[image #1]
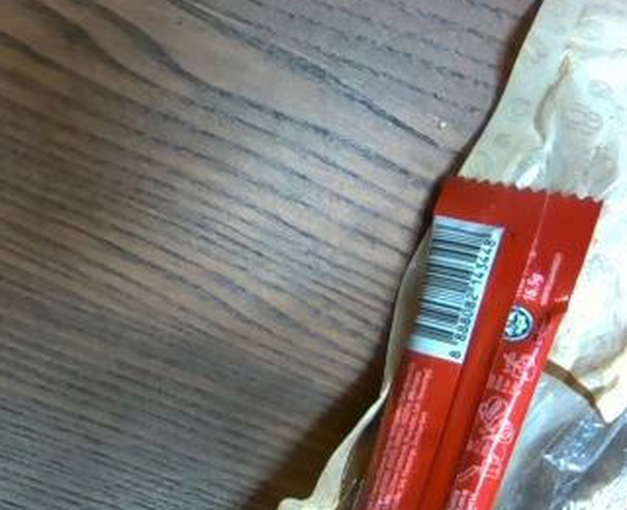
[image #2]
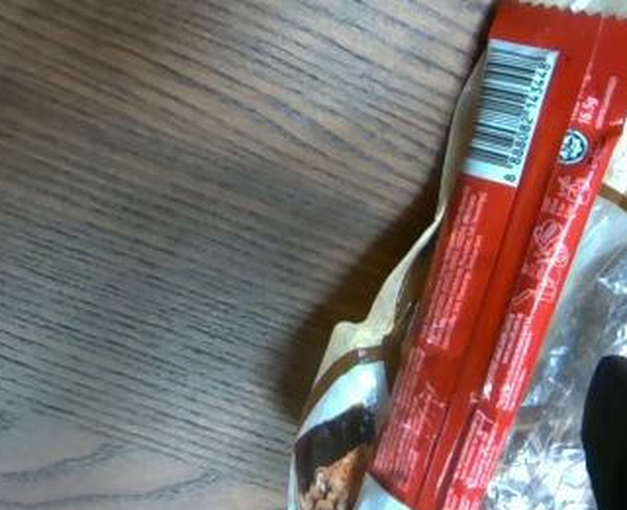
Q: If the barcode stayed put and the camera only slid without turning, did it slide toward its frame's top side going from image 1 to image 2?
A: no
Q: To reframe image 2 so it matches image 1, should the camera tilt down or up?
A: up
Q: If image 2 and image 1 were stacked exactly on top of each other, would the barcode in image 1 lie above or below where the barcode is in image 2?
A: below
